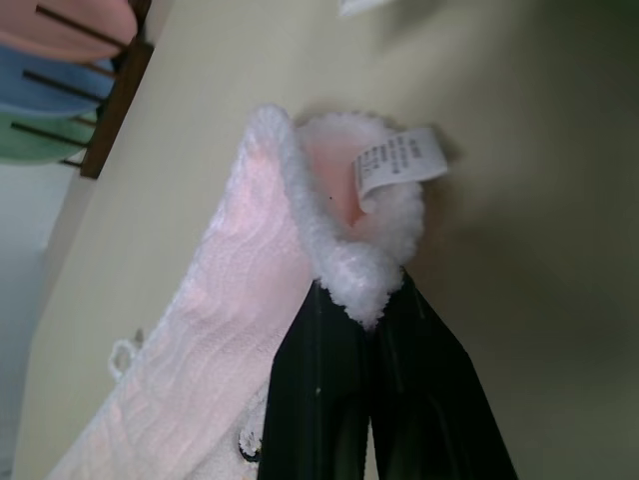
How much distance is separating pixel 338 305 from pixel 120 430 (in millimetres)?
199

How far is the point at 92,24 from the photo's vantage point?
15.21 inches

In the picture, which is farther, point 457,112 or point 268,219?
point 268,219

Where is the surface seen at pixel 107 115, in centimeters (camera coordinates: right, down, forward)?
(-21.6, -12.9, 40.7)

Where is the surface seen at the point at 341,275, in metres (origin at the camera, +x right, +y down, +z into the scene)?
(0.005, 0.006, 0.067)

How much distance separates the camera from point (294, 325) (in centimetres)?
6.5

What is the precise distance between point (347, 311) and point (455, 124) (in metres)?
0.060

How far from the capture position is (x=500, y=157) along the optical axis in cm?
9.0

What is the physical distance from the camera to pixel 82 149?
46.8 centimetres

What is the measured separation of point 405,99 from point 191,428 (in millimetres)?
147

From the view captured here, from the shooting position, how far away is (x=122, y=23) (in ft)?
1.338

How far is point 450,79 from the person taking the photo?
102 mm

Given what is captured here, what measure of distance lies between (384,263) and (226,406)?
0.105m

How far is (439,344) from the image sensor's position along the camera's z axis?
2.45 inches

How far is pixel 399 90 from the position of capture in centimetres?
11.3

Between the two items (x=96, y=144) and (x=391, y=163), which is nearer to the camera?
(x=391, y=163)

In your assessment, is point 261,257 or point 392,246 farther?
point 261,257
